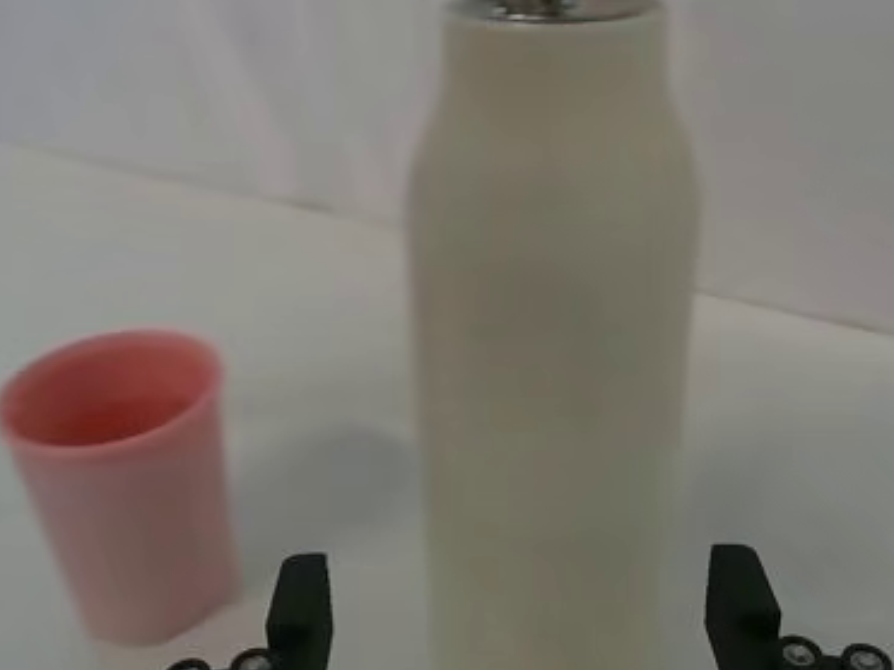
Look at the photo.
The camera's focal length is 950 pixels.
Query: The pink cup lid and the thermos: which one is nearer to the camera?
Result: Between the pink cup lid and the thermos, the one closer to the camera is the thermos.
Query: Would a 10 centimeters slot accommodate the pink cup lid widthwise?
Result: yep
Query: How long is the pink cup lid in reality?
Result: In real life, the pink cup lid is about 10.1 centimeters long.
Query: Next, the distance between the pink cup lid near x=126, y=483 and the thermos near x=548, y=406.
Result: The pink cup lid and the thermos sit about 14.0 centimeters from each other.
